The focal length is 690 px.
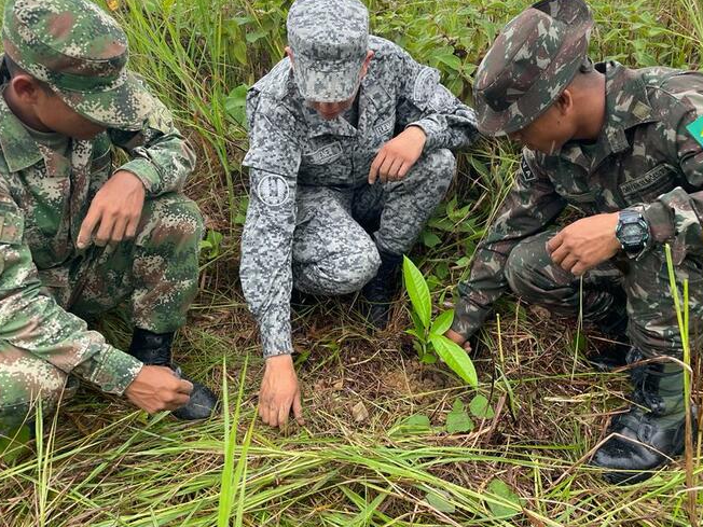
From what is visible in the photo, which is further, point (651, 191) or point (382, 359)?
point (382, 359)

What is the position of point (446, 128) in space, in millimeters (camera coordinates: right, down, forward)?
(379, -536, 2717)

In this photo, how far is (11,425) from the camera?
2218mm

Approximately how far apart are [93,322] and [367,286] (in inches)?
44.5

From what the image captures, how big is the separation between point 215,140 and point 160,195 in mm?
783

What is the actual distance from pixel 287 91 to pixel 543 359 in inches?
54.3

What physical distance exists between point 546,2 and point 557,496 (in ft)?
4.80

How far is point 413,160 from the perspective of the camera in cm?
257

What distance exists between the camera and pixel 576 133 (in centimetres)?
213

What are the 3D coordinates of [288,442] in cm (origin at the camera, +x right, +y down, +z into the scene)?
(-20, 57, 222)

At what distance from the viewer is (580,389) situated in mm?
2412

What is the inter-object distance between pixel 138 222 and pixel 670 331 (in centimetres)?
175

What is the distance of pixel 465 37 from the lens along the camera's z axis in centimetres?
299

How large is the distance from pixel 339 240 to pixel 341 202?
277mm

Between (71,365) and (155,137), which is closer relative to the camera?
(71,365)

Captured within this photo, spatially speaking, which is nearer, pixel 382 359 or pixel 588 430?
pixel 588 430

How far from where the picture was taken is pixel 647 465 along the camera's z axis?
206 centimetres

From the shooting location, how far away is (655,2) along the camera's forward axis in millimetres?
3334

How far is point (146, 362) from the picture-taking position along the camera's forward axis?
258cm

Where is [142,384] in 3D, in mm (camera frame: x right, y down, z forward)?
(-639, 369, 2133)

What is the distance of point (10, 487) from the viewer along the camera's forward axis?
2.09 meters
